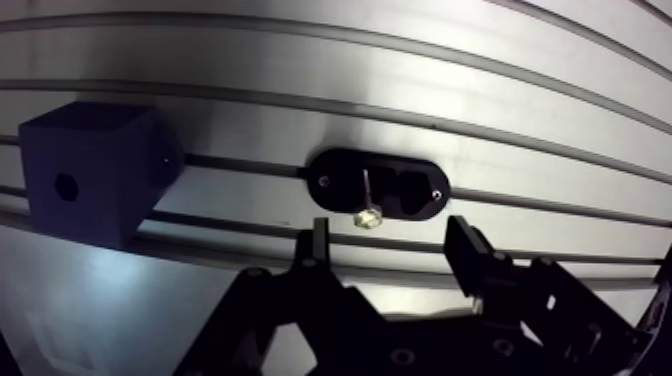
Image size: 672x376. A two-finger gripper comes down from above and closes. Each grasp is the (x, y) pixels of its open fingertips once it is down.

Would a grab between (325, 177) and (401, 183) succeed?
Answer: Yes

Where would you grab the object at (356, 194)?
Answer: [[393, 223], [416, 147]]

